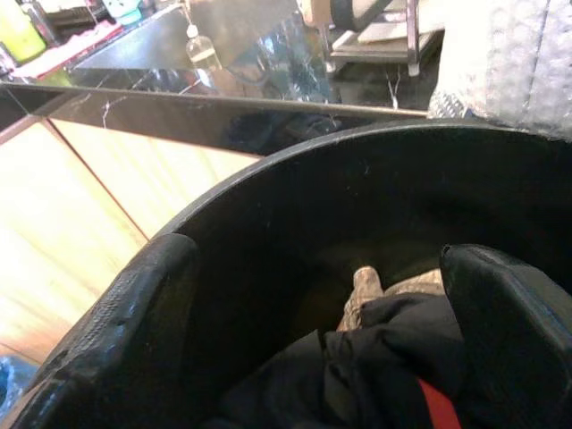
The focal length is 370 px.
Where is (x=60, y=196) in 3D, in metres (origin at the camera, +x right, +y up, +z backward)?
(-0.600, 0.045, -0.945)

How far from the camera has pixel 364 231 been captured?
0.276 m

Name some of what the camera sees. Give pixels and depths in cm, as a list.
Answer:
- dark garment (375, 366): 22.3 cm

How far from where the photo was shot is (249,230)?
23.8cm

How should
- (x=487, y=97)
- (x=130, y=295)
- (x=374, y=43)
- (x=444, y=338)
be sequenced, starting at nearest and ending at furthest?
1. (x=130, y=295)
2. (x=487, y=97)
3. (x=444, y=338)
4. (x=374, y=43)

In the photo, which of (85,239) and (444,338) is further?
(85,239)

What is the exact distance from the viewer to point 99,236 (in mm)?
1032

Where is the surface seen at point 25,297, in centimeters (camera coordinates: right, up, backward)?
(-70.6, -22.4, -96.5)

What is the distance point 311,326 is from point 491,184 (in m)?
0.175

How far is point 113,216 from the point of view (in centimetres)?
103.9

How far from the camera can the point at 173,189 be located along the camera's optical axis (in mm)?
838

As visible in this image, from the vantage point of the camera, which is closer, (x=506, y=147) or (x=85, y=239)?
(x=506, y=147)

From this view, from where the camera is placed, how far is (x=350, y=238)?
11.01 inches

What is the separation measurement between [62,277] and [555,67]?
3.788 ft

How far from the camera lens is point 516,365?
7.2 cm

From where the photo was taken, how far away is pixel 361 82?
417 millimetres

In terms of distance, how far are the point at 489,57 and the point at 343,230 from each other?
0.144m

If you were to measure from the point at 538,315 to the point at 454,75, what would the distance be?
0.185m
